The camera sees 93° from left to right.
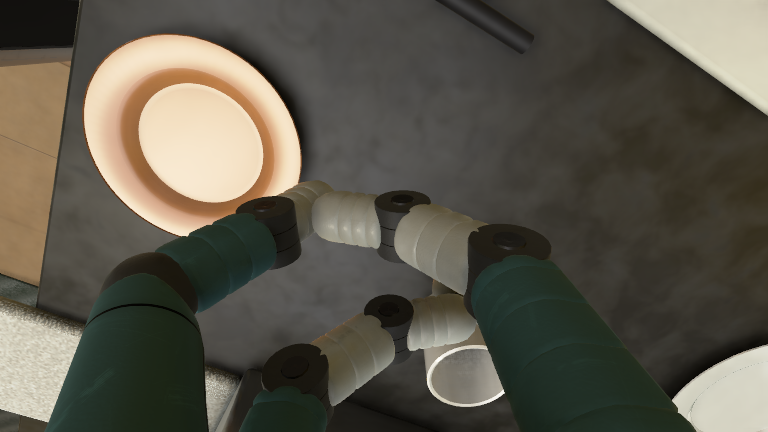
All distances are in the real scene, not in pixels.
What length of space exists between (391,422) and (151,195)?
0.390m

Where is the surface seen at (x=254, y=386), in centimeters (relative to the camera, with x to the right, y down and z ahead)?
(-15.1, 19.9, 42.8)

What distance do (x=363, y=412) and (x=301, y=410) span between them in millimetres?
435

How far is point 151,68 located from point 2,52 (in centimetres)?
72.1

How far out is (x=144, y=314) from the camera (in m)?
0.062

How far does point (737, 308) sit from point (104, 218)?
2.251ft

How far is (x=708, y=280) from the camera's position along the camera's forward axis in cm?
39.9

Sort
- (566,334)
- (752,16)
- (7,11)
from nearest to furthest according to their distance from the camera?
(566,334), (752,16), (7,11)

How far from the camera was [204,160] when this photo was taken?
33.0cm

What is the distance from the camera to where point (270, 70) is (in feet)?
0.990

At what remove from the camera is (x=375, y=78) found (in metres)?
0.305

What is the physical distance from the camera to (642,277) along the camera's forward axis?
15.63 inches

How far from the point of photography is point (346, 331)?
109 mm

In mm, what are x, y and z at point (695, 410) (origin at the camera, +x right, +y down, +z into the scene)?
(413, 258, 487)

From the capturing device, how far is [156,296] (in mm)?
67

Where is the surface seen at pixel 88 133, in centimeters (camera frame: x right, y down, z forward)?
(-24.6, -6.9, 30.6)

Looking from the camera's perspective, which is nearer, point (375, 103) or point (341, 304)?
point (375, 103)

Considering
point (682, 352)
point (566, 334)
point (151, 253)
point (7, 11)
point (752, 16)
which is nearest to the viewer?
point (566, 334)

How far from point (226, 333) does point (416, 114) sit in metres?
0.327

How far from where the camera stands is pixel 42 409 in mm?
456

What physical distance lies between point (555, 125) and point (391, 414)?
0.410 metres

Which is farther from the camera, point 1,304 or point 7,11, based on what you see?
point 7,11

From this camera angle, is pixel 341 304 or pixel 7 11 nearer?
pixel 341 304
